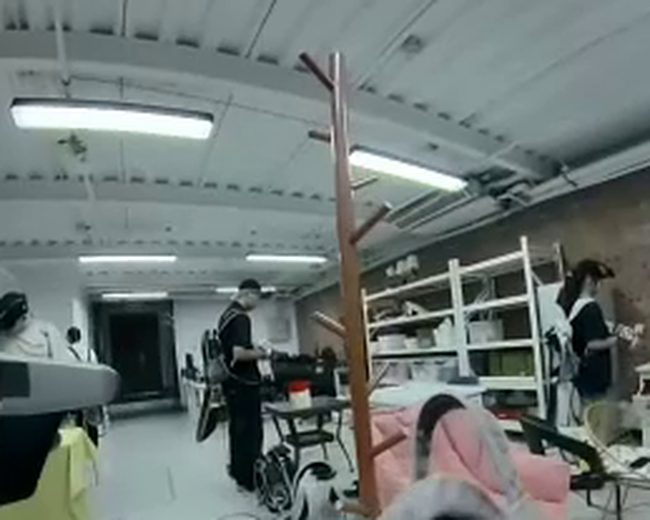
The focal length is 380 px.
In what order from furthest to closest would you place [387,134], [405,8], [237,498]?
1. [387,134]
2. [237,498]
3. [405,8]

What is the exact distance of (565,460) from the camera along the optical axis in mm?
1467

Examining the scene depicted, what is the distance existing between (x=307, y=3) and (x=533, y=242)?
9.835 ft

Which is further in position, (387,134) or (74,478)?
(387,134)

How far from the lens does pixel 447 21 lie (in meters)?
1.898

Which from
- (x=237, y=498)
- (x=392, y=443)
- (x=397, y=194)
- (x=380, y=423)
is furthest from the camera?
(x=397, y=194)

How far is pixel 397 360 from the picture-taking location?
14.880 feet

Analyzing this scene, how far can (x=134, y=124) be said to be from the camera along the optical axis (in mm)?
2136

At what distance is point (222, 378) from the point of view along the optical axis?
2723mm

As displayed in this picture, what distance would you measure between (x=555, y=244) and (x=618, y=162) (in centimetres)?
99.6

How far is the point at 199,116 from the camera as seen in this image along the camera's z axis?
2.198 m

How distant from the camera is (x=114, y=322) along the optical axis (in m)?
4.912

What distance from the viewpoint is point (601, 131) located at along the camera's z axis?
8.902ft

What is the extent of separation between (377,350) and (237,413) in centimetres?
251.3

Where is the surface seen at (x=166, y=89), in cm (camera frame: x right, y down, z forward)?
(-99.3, -106.5, 232.5)

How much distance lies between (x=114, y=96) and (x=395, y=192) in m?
2.754

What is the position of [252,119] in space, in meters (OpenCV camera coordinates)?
(-0.535, -1.013, 2.779)

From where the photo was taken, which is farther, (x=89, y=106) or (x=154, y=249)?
(x=154, y=249)

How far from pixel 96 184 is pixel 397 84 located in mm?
2729

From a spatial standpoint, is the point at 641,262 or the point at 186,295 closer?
the point at 641,262

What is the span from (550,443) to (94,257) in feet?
16.107

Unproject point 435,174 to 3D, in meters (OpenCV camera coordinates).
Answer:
(0.836, -0.681, 2.891)

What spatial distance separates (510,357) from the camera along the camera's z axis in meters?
3.335
